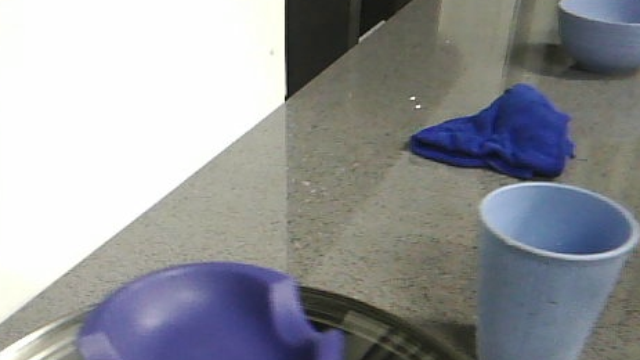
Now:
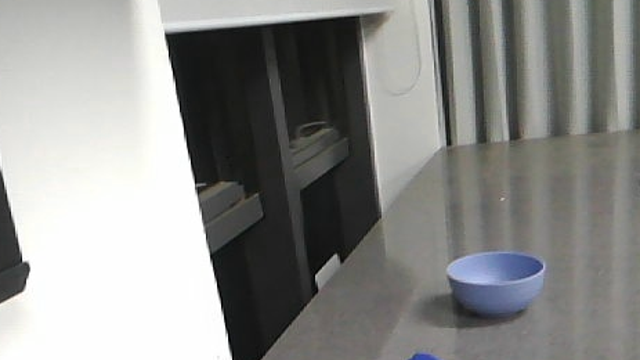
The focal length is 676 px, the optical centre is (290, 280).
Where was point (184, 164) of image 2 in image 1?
out of view
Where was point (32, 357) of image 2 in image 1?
out of view
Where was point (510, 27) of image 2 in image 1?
out of view
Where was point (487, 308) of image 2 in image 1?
[599, 55]
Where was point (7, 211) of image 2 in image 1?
out of view
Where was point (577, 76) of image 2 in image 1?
out of view
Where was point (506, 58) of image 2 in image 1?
out of view
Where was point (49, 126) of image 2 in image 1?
out of view
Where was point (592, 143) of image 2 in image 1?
out of view
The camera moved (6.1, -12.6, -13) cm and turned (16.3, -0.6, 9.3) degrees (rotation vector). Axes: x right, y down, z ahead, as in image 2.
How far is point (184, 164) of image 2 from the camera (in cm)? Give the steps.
In image 1: out of view, so can't triangulate
Depth ≈ 82.8 cm
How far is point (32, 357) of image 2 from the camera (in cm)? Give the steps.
In image 1: out of view, so can't triangulate
Depth ≈ 59.8 cm
